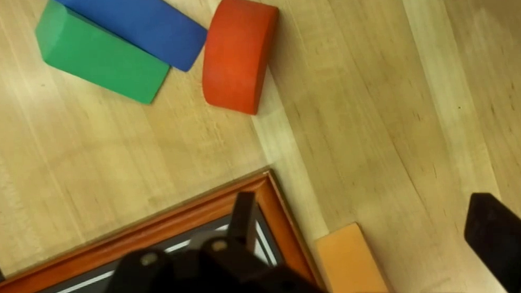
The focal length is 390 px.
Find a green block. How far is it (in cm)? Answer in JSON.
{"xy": [103, 60], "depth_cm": 26.3}
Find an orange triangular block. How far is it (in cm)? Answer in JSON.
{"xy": [352, 263], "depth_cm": 30.6}
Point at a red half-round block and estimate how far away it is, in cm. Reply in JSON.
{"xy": [238, 56], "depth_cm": 25.1}
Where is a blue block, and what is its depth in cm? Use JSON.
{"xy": [138, 18], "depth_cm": 26.5}
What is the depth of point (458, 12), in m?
0.27
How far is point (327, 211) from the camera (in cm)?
30.8
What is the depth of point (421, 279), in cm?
31.1
